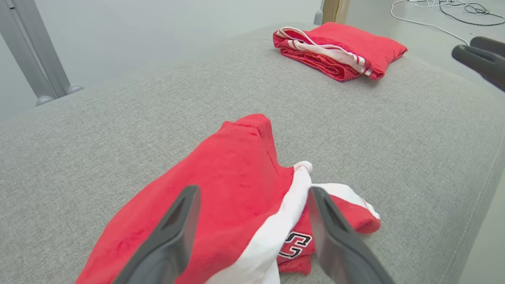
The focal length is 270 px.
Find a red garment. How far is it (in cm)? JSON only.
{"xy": [350, 54], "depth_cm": 38.1}
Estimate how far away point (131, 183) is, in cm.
24.7
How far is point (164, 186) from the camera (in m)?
0.203
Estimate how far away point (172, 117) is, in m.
0.315
